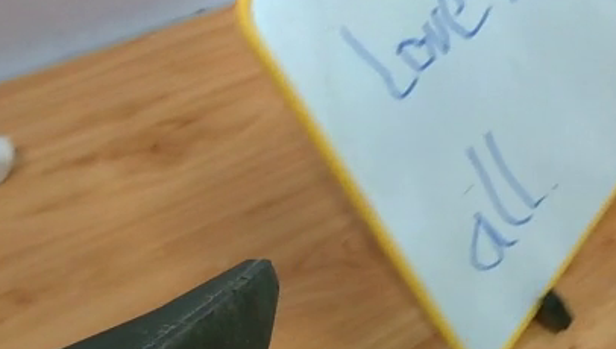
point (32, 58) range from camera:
70.5 cm
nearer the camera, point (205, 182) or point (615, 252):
point (615, 252)
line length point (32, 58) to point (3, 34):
3.5 cm
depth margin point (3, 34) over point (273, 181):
11.1 cm
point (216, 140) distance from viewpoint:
60.3 cm
